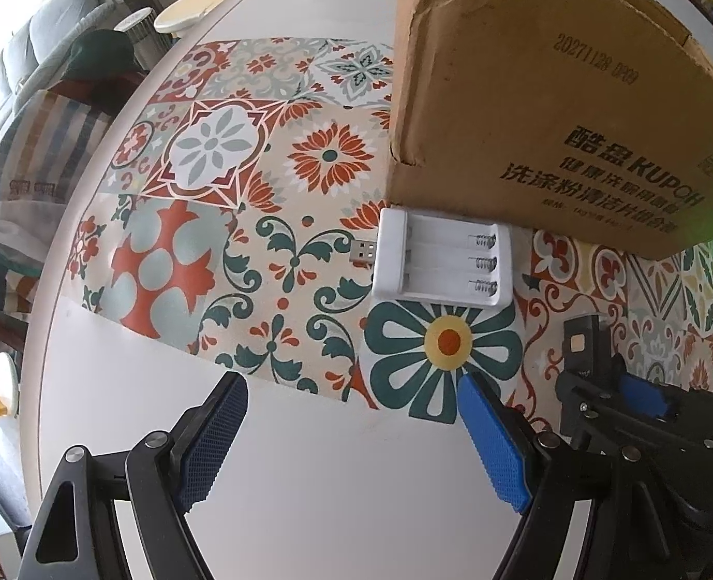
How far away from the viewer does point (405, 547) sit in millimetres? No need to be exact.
136 mm.

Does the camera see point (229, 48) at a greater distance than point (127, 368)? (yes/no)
Yes.

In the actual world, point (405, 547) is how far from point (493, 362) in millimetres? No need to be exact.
120 mm.

